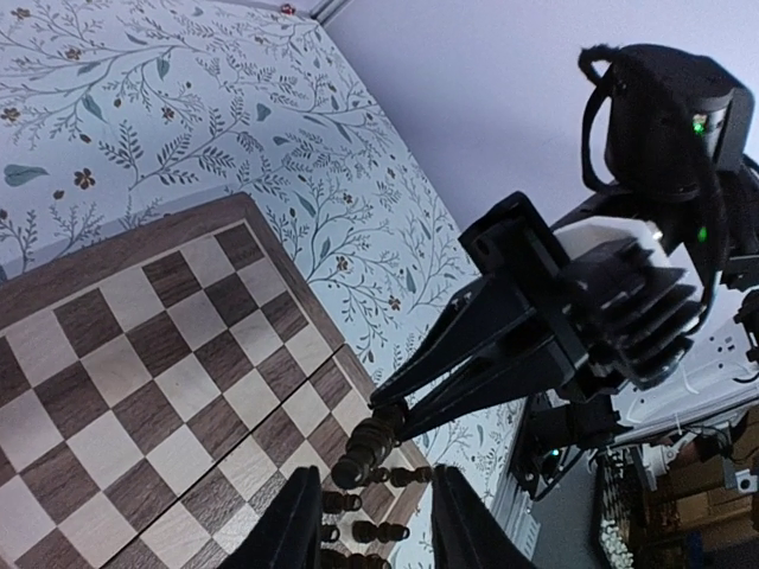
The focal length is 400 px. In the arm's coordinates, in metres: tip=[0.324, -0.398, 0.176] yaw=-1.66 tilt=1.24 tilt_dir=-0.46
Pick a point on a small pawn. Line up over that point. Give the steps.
Small pawn: pixel (368, 532)
Where the gripper would land: (179, 491)
Offset right in the image ~ 0.128 m
Offset up in the image ~ -0.012 m
Image right, in the arm's axes = (cos(yaw), sin(yaw)) = (cos(-1.66), sin(-1.66)) = (-0.089, -0.996)
Image up, in the arm's axes = (-sin(yaw), cos(yaw)) = (0.996, -0.089)
Move = offset right * image right + offset up * image up = 0.128 * (-0.089, -0.996) + (-0.012) * (0.996, -0.089) = (-0.023, -0.126) m
New position = tip + move = (0.324, -0.398) + (-0.023, -0.126) = (0.301, -0.524) m
Distance to move = sqrt((-0.023)**2 + (-0.126)**2) = 0.128 m
Lined up already (within 0.02 m)? 0.128 >= 0.02, so no
